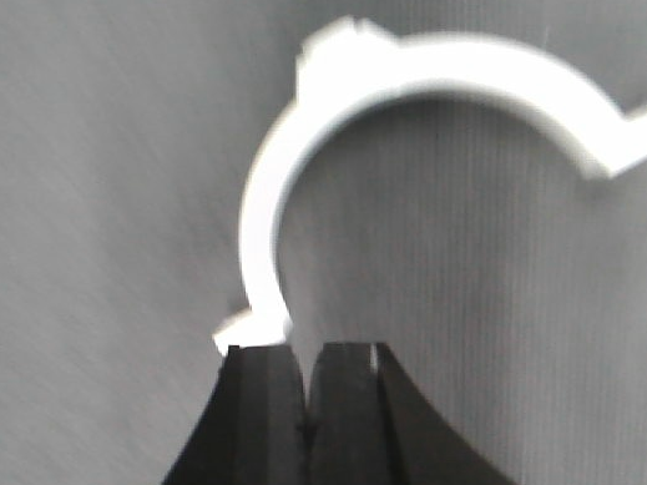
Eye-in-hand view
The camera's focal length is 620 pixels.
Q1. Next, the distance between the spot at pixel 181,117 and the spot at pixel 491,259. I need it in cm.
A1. Close to 11 cm.

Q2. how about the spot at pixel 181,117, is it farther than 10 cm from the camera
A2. Yes

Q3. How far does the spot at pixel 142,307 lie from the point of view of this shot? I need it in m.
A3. Depth: 0.20 m.

